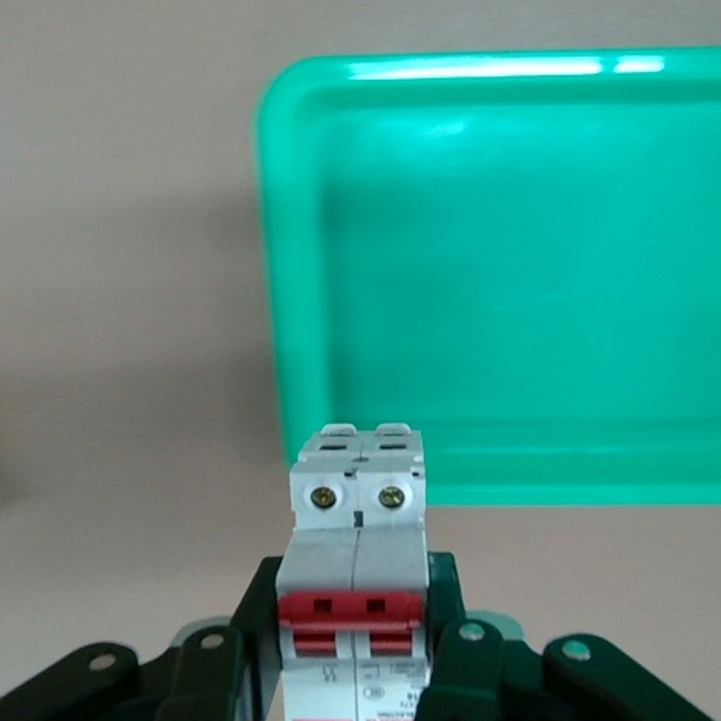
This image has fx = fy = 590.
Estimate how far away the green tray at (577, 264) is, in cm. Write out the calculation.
True span ≈ 26.2 cm
Opposite edges: (569, 52), (578, 502)
Apparent span = √((578 − 569)² + (502 − 52)²) = 450 px
Depth = focal length × true span / apparent span = 590 × 26.2 / 450 = 34.4 cm
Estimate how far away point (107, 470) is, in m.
0.419
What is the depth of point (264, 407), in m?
0.397
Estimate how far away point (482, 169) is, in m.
0.337
